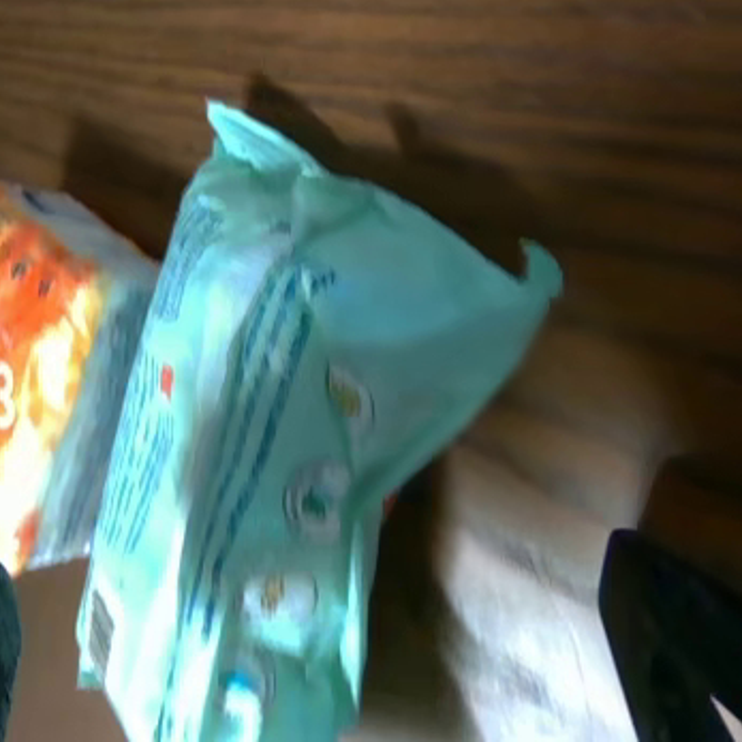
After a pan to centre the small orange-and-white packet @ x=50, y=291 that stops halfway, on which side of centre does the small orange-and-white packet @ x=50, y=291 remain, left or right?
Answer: Left.
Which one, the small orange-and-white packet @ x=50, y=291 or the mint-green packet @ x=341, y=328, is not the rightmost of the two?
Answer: The small orange-and-white packet.
